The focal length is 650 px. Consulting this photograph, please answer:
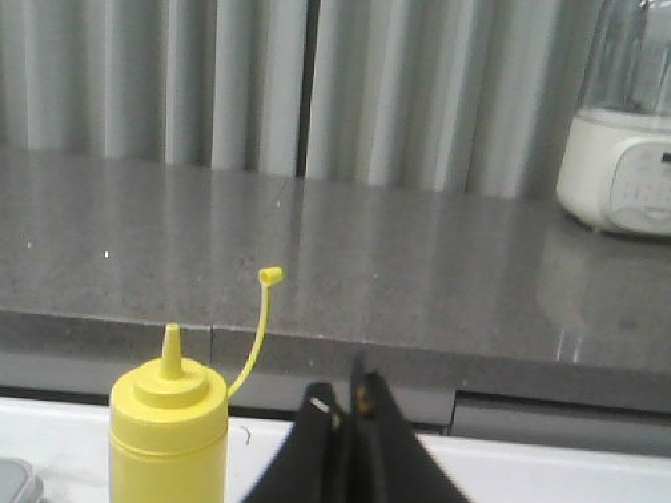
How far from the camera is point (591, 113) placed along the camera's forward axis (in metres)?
0.980

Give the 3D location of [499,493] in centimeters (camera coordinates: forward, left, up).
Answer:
(54.8, -13.7, -20.1)

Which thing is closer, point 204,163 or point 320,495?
point 320,495

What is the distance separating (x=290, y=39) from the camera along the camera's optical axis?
1.101m

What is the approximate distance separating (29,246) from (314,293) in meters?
0.317

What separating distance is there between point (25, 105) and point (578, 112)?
93.2 centimetres

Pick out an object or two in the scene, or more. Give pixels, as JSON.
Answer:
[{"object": "clear dome", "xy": [654, 115]}]

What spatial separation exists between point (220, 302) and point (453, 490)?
56.1cm

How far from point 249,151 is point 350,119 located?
0.195 meters

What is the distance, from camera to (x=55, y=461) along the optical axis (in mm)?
534

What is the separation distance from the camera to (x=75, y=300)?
0.602m

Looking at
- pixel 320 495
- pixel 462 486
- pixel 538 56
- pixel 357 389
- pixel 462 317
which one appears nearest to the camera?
pixel 320 495

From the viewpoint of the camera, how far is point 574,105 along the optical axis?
3.681ft

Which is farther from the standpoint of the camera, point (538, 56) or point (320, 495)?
point (538, 56)

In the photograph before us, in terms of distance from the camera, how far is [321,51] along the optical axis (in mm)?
1107

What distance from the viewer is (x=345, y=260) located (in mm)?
770

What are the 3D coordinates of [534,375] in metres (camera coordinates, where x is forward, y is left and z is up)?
(0.581, -0.176, -0.110)

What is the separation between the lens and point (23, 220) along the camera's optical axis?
799 millimetres
